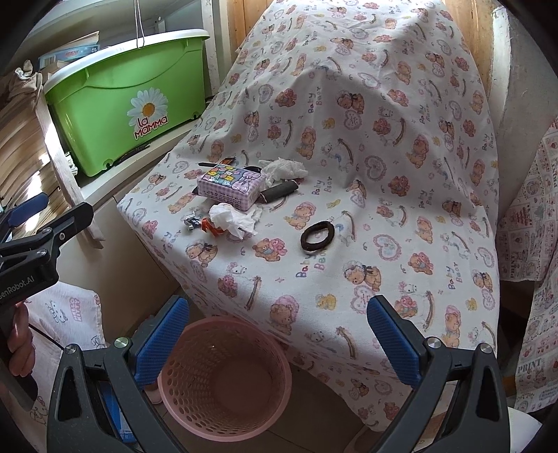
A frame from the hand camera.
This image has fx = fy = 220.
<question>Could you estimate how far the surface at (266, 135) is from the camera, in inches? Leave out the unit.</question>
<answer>12.6</answer>
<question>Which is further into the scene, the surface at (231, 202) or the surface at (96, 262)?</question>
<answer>surface at (96, 262)</answer>
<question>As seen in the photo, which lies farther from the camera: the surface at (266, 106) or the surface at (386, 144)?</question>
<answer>surface at (266, 106)</answer>
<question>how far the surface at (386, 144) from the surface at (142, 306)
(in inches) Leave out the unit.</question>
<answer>28.1</answer>
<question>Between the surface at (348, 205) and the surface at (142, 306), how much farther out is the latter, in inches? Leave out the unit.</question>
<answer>11.4</answer>
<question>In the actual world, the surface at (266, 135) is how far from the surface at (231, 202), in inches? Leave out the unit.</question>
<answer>5.7</answer>
